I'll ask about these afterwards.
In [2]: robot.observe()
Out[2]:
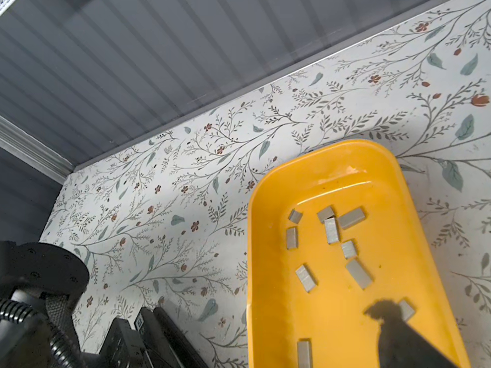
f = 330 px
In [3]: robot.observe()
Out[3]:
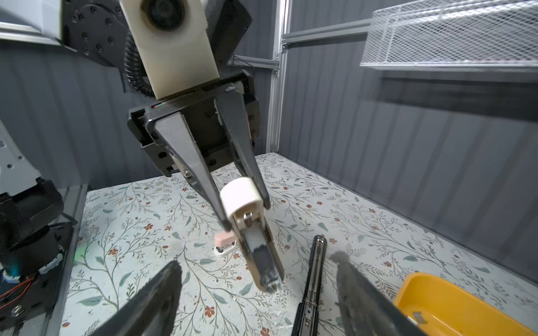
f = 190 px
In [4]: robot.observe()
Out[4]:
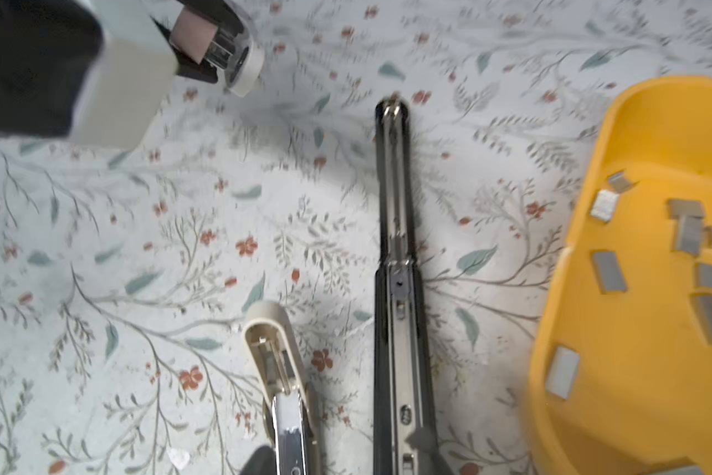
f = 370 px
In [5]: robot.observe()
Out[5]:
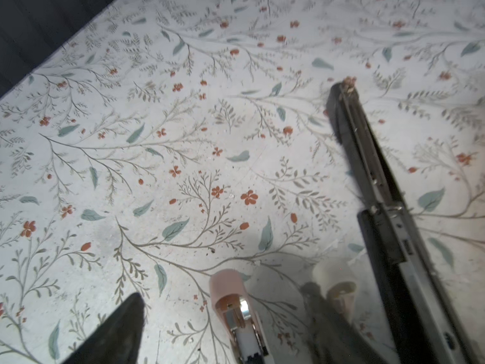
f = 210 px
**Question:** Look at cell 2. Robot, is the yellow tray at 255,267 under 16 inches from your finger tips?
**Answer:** Yes

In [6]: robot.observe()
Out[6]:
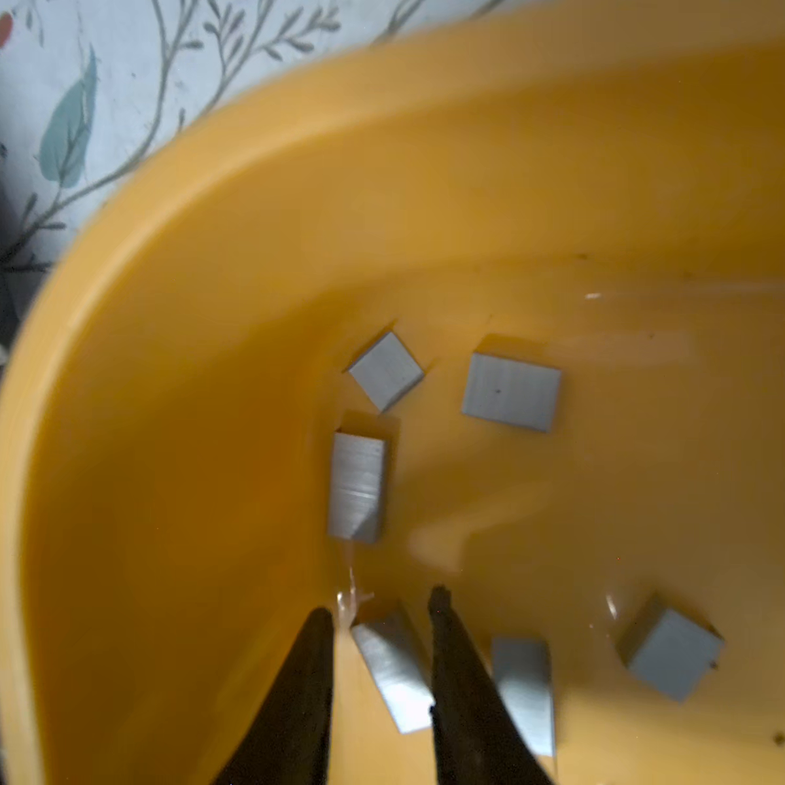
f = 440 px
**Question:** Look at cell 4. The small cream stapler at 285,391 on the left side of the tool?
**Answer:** Yes

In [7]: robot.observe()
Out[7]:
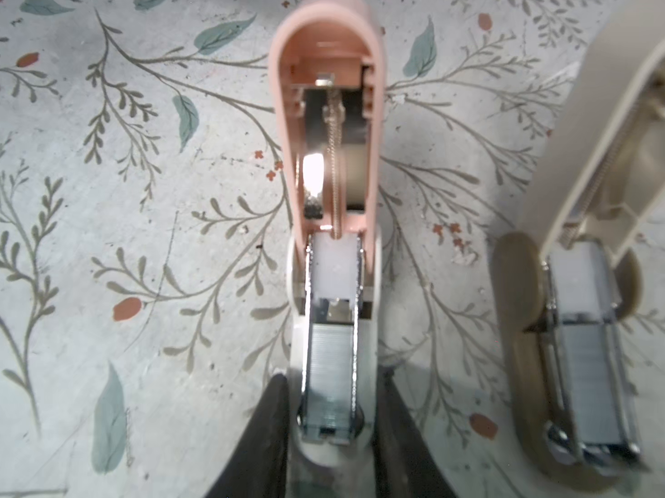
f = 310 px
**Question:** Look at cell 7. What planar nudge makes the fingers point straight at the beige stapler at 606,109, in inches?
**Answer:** Right: 2.1 inches and up: 3.1 inches

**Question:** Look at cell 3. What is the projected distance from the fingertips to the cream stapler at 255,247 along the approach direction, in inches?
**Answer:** 0.5 inches

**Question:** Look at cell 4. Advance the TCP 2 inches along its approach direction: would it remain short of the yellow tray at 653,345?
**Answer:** Yes

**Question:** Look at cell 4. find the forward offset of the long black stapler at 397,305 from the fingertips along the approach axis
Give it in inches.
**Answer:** 4.9 inches

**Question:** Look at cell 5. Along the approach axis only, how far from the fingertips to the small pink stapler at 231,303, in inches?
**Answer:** 1.0 inches

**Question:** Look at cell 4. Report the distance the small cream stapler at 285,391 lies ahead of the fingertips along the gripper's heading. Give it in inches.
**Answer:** 3.7 inches

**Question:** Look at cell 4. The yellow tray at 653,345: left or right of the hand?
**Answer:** Right

